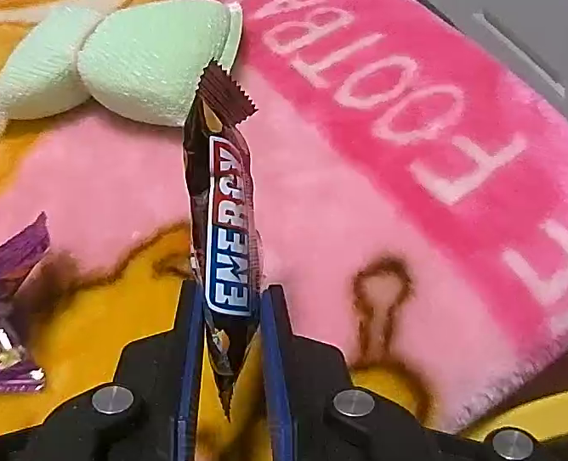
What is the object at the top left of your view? It's a pale green, bow-shaped item with a soft, textured surface.
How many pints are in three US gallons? There are 24 US pints in three US gallons.
dist the blanket at (406, 159) to the brown wrapper at (224, 227)? Tell me briefly. About 112 millimetres apart.
Need the closer of the blanket at (406, 159) and the brown wrapper at (224, 227) to the camera. Answer in a sentence. That would be the brown wrapper.
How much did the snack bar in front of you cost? I can't tell what the snack bar cost from this photo.
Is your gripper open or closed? Partly open
